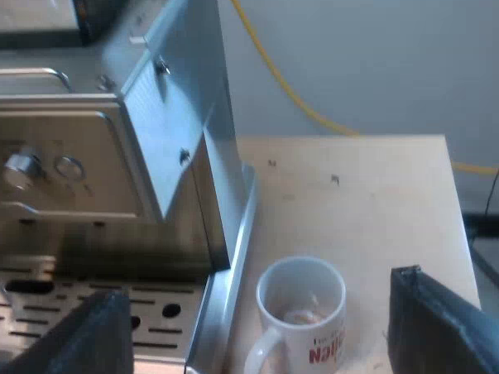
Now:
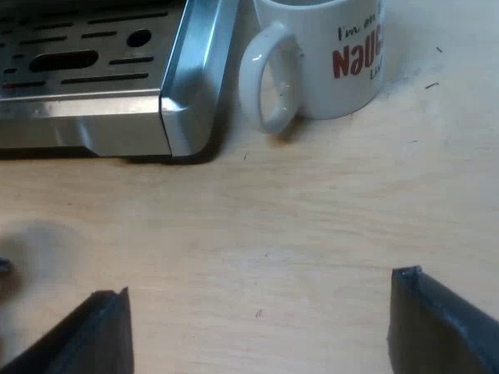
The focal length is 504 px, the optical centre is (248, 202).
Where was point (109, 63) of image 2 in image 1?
[148, 330]
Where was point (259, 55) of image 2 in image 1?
[261, 352]
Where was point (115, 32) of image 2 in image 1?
[153, 302]
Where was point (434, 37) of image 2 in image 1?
[381, 323]
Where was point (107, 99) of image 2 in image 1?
[145, 363]
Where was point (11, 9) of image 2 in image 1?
[72, 265]
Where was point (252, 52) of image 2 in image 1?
[257, 348]
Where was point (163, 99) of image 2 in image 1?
[187, 370]
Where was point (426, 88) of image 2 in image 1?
[374, 367]
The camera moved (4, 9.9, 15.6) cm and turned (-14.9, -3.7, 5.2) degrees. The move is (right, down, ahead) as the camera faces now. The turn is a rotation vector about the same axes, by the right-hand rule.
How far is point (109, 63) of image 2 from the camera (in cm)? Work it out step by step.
Same point in image 1: (148, 330)
Lens distortion: small
Corrected for the turn = (148, 330) rotated by (14.9, 3.7, -5.2) degrees = (190, 202)
Shift in y = 202 − 63 = 139 px
Pixels from centre = 202 − 202 = 0 px
Depth = (focal length × move down − pixels from centre × move ahead) ÷ shift = (504 × 9.9 − 0 × 15.6) ÷ 139 = (4989.6 − 0) ÷ 139 = 4989.6 ÷ 139 = 35.9 cm
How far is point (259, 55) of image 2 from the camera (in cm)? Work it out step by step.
Same point in image 1: (261, 352)
Lens distortion: small
Corrected for the turn = (261, 352) rotated by (14.9, 3.7, -5.2) degrees = (300, 214)
Shift in y = 214 − 55 = 159 px
Pixels from centre = 214 − 202 = 12 px
Depth = (focal length × move down − pixels from centre × move ahead) ÷ shift = (504 × 9.9 − 12 × 15.6) ÷ 159 = (4989.6 − 187.2) ÷ 159 = 4802.4 ÷ 159 = 30.2 cm
